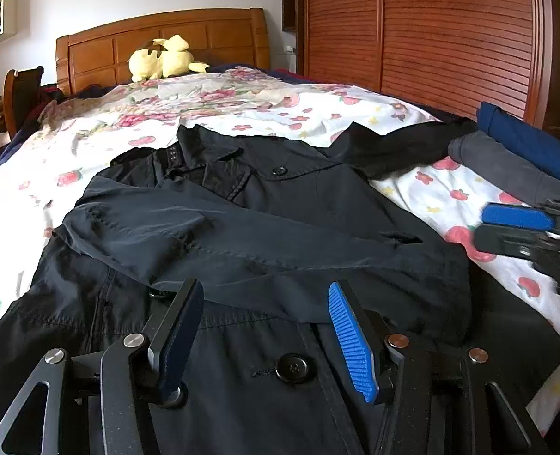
> Roughly how much farther back than the spot at pixel (82, 383) is the spot at pixel (231, 144)?
15.1 in
> Of the two, the spot at pixel (404, 28) and the spot at pixel (105, 295), which is closest to the camera?
the spot at pixel (105, 295)
> Which of these is closer to the viewer: the spot at pixel (39, 79) or the spot at pixel (72, 104)?
the spot at pixel (39, 79)
> If I drew a straight line from the spot at pixel (39, 79) to the spot at pixel (72, 104), how long would it be?
9.3 in
> Looking at this photo, what's the depth of the spot at pixel (131, 96)?
43.8 in
> How far is the spot at pixel (131, 96) away from the spot at pixel (404, 28)?
48.0 in
